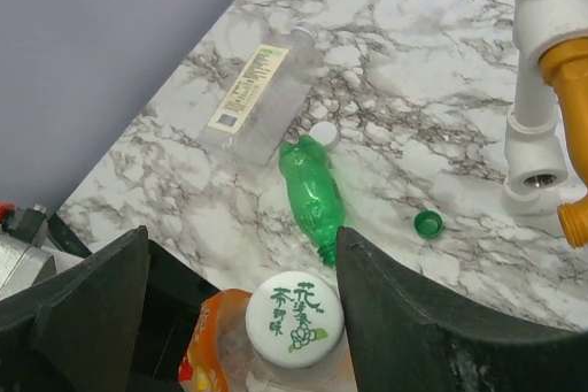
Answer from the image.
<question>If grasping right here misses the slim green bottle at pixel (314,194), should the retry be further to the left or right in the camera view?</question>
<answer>right</answer>
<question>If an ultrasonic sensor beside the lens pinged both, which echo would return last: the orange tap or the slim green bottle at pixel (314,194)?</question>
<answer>the slim green bottle</answer>
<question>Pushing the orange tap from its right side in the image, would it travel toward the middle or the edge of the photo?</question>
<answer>the middle</answer>
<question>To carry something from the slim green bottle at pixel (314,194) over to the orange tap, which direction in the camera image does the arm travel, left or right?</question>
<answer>right</answer>
